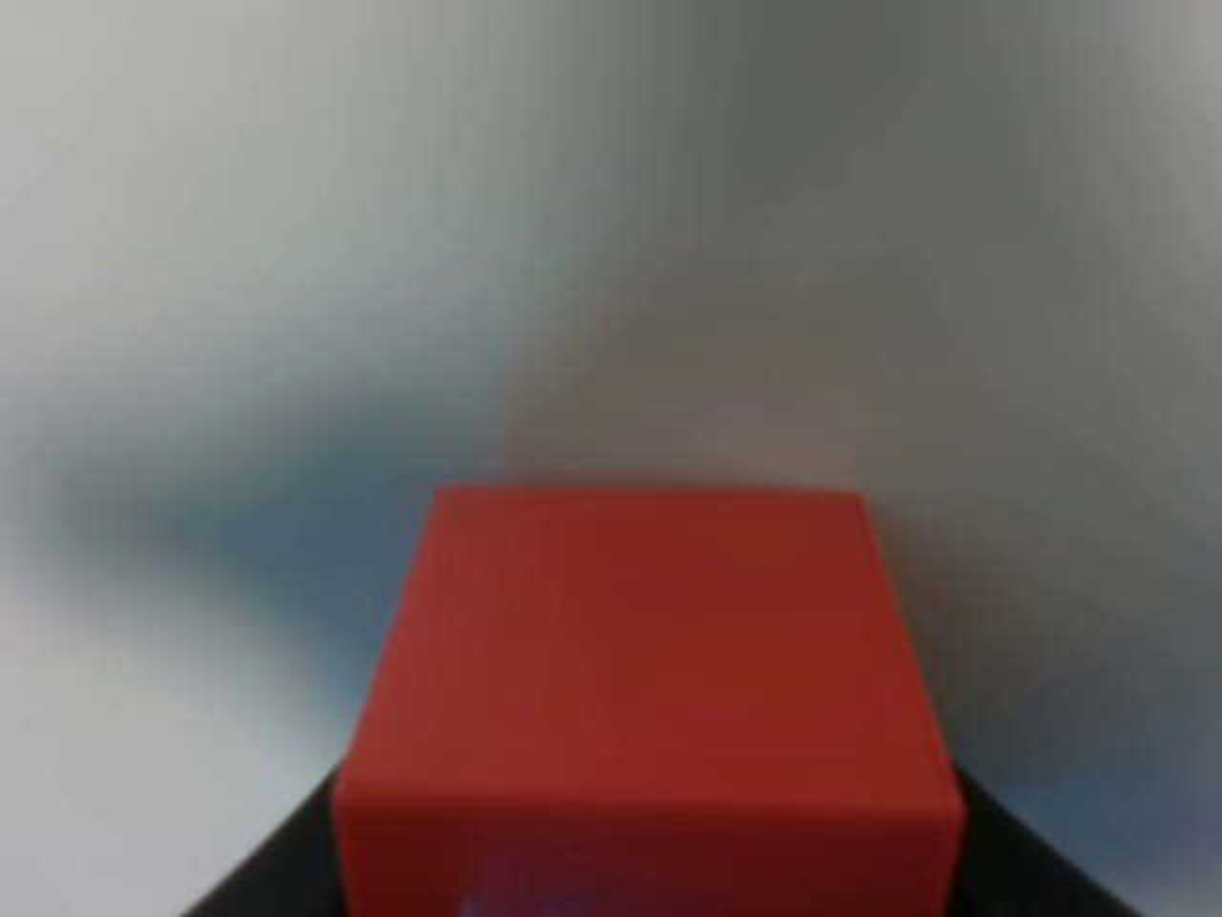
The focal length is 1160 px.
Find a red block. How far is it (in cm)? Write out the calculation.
Location: (646, 705)
Edge pixels: (367, 702), (927, 702)
Size in pixels = 927 − 367 = 560 px
Real size ≈ 4.0 cm
Depth = focal length × real size ÷ size in pixels = 1160 × 4.0 ÷ 560 = 8.3 cm
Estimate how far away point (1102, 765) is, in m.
0.111
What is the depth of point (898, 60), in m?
0.085
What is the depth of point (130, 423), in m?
0.113
